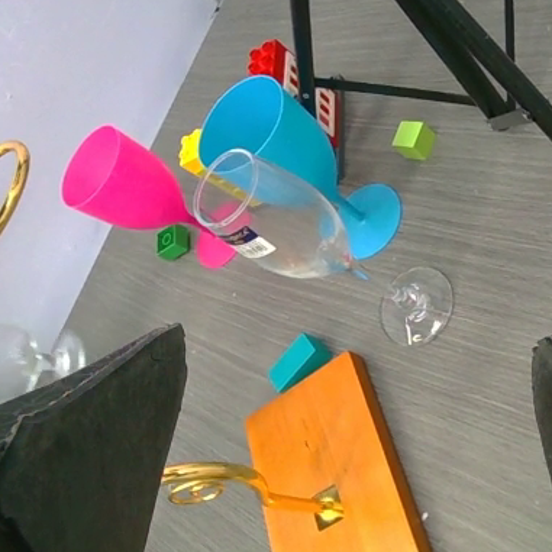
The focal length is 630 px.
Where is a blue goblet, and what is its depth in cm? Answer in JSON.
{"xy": [296, 147], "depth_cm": 44.4}
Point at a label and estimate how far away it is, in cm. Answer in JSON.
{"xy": [245, 241], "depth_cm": 35.0}
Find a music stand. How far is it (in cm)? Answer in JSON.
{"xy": [462, 38], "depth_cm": 33.3}
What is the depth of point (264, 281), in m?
0.624
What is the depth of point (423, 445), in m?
0.461
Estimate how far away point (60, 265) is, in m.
0.871
